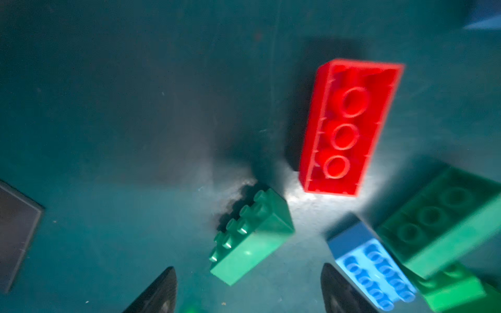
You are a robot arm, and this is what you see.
**First claim: the small blue lego seen at (362, 258) is closer to the camera than the red lego seen at (355, 86). Second claim: the red lego seen at (355, 86) is closer to the camera than the small blue lego seen at (362, 258). Which should be rejected, the second claim or the first claim?**
the first claim

**Zoomed in at the bottom of this image and scrolling up, which of the small blue lego seen at (362, 258) or the red lego seen at (355, 86) comes into view first?**
the small blue lego

**In a coordinate system for this image where y increases upward, would the red lego seen at (355, 86) get a lower y value than the small blue lego seen at (362, 258)?**
no

**Gripper's trailing side when heading for the small blue lego seen at (362, 258), camera view: right or left?**
left

**Would a depth camera at this viewpoint give the small blue lego seen at (362, 258) a lesser depth reading than the red lego seen at (355, 86)?**
no

